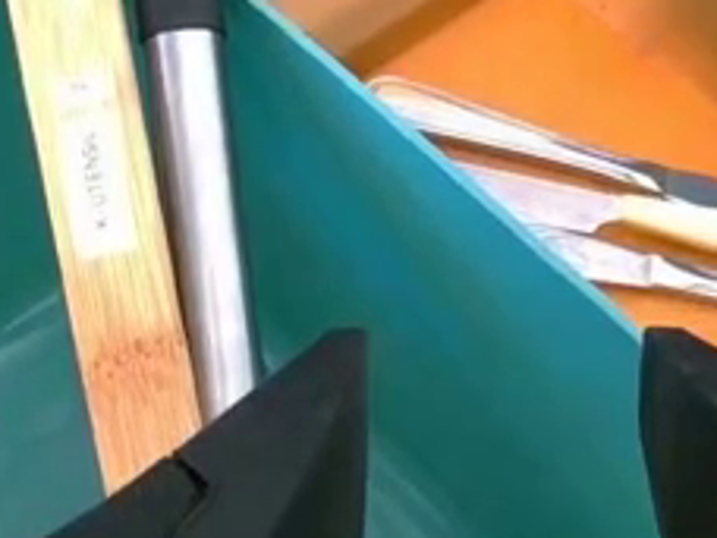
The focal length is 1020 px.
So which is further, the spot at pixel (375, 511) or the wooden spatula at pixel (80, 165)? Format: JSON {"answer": "spot at pixel (375, 511)"}
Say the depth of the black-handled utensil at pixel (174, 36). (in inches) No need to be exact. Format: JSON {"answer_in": 9}
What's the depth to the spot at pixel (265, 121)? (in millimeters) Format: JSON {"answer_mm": 251}
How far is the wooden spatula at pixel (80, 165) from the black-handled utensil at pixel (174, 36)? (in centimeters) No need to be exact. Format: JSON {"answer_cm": 4}
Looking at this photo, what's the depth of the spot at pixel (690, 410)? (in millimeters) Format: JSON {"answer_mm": 90}
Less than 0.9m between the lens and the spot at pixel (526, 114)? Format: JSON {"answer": true}
